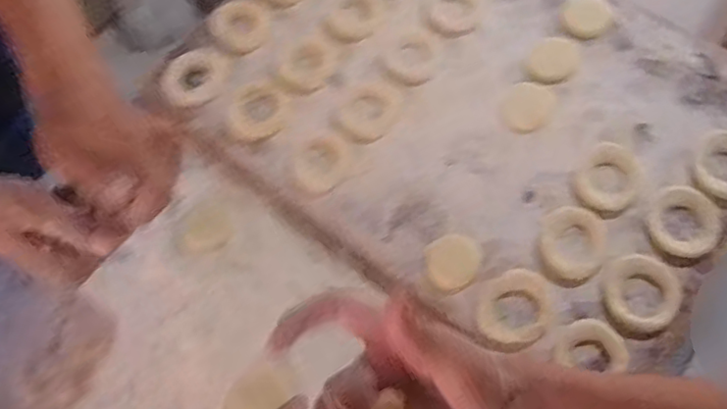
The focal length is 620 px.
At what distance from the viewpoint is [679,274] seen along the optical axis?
53.5 cm

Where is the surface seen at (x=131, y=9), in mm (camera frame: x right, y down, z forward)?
(-655, -564, 1948)

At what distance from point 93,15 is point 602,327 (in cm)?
183.4

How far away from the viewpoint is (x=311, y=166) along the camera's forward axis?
0.646 metres

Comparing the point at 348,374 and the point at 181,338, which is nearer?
the point at 348,374

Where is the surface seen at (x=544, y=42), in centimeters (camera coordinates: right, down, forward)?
(19.7, -17.7, 66.1)

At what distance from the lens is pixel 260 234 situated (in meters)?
0.645

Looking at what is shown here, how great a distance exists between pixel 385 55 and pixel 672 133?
1.044 ft

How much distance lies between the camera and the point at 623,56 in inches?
25.69

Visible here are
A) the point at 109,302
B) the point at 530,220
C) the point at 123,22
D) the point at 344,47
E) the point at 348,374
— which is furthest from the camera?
the point at 123,22

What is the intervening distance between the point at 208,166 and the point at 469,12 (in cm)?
32.9

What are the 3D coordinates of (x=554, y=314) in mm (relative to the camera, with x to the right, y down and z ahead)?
(173, 99, 544)

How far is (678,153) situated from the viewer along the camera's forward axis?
590mm

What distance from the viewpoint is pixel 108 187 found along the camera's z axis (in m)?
0.458

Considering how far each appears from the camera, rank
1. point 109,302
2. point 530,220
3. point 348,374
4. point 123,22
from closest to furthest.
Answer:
point 348,374 → point 530,220 → point 109,302 → point 123,22

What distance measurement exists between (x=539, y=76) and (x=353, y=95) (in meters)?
0.199

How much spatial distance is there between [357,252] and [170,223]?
19.6cm

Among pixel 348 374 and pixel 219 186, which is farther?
pixel 219 186

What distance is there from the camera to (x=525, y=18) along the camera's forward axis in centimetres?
67.9

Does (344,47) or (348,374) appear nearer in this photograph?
(348,374)

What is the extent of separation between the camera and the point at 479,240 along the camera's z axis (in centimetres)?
58.1

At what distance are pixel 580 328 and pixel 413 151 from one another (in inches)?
9.61

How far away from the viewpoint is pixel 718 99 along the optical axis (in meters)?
0.609
